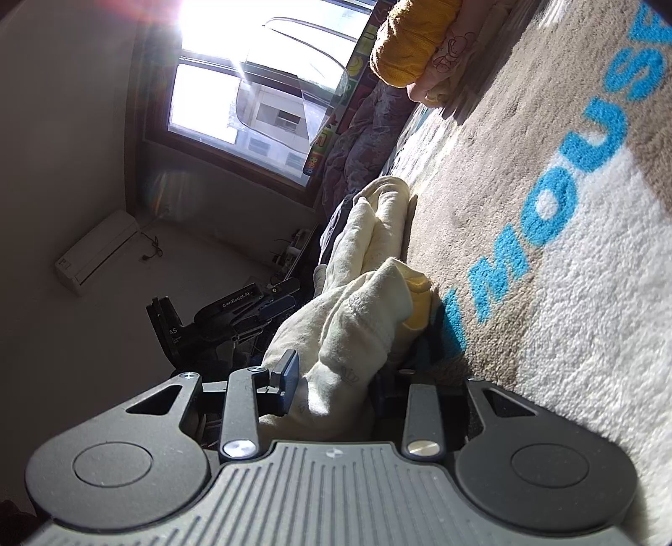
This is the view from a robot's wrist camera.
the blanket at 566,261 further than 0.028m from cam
yes

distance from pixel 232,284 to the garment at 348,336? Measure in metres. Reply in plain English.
Straight-line distance, pixel 232,284 to the garment at 348,336: 2.353m.

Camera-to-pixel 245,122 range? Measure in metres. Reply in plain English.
Pixel 245,122 has a depth from the camera of 1.875m.

